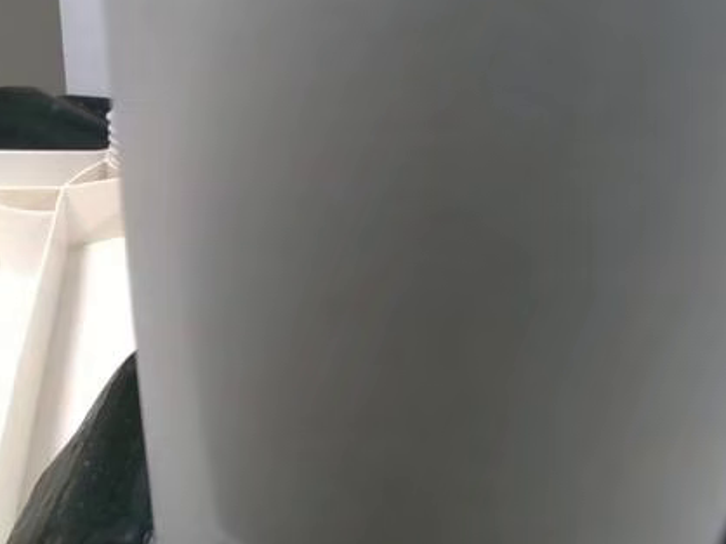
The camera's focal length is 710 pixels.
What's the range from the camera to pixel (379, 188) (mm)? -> 47 millimeters
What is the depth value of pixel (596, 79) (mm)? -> 45 millimeters
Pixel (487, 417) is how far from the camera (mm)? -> 53 millimeters
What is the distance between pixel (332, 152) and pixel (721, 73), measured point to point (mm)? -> 25 millimeters
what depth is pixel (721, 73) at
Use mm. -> 47 millimeters
